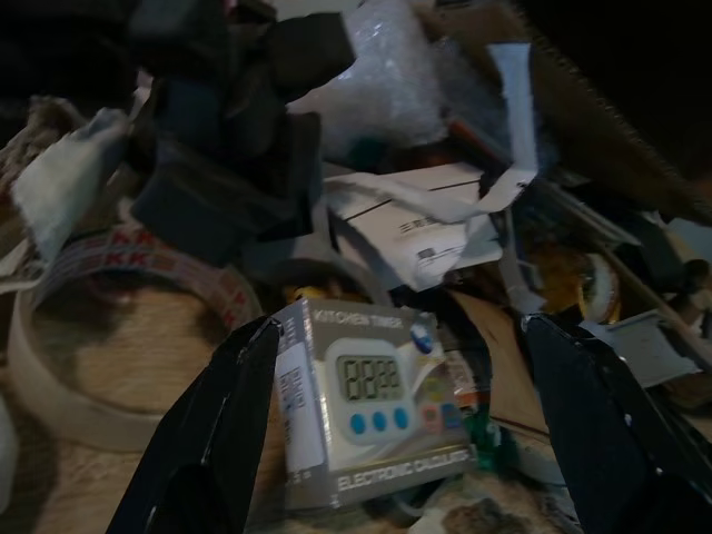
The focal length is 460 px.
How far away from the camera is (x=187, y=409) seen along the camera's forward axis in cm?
7.1

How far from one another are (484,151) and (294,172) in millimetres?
145

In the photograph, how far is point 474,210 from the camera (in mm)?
239

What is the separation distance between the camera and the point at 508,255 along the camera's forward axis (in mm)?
270

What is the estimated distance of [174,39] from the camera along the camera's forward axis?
12.2cm

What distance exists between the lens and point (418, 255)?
0.732ft

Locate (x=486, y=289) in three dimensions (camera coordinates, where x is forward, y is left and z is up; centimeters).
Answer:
(26.6, -7.4, -1.3)

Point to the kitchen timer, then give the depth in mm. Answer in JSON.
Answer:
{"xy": [378, 394], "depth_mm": 177}

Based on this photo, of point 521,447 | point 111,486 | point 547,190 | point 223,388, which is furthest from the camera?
point 547,190

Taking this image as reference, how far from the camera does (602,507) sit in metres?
0.07

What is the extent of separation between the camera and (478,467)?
0.686ft

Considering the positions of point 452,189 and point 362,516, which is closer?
point 362,516

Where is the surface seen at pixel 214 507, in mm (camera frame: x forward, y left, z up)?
(68, 22, -36)

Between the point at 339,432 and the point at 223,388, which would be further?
the point at 339,432

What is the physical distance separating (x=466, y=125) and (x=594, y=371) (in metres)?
0.24

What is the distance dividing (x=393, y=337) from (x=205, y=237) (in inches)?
3.56

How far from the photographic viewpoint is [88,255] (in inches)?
7.10

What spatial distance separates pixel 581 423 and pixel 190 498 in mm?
66
